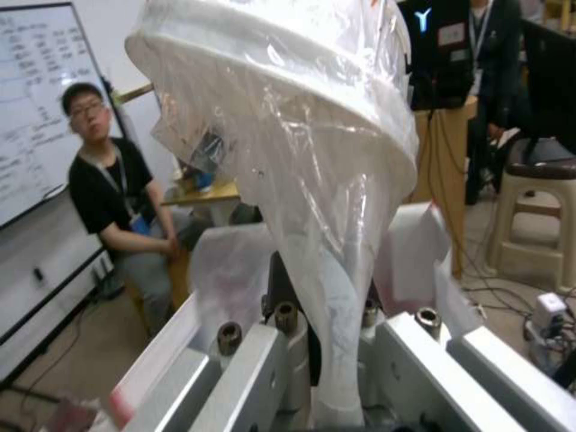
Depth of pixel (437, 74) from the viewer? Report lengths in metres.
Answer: 1.22 m.
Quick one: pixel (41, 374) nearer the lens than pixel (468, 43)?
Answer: No.
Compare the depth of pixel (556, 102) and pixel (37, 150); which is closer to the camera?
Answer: Pixel (556, 102).
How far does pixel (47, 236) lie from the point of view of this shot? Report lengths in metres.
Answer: 2.11 m.
